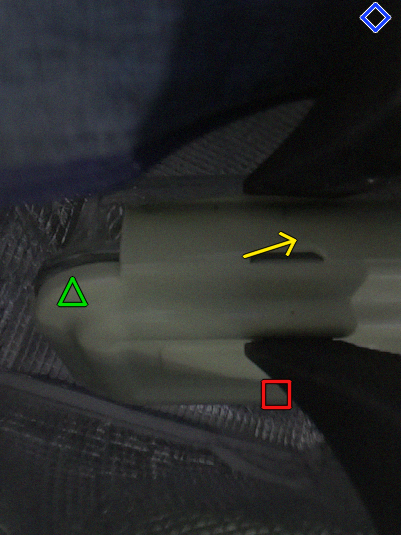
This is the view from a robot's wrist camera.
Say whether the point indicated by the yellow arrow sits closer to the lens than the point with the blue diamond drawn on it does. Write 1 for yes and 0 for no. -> 0
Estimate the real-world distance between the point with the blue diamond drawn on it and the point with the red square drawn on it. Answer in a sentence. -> The 3D distance between the point with the blue diamond drawn on it and the point with the red square drawn on it comes to 129 mm.
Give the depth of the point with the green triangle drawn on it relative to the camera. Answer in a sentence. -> The range from the camera to the point with the green triangle drawn on it is 101 mm.
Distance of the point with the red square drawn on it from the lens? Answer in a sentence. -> The point with the red square drawn on it has a depth from the camera of 157 mm.
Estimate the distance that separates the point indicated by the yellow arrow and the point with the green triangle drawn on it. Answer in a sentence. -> Taking depth into account, the point indicated by the yellow arrow and the point with the green triangle drawn on it are 55 mm apart.
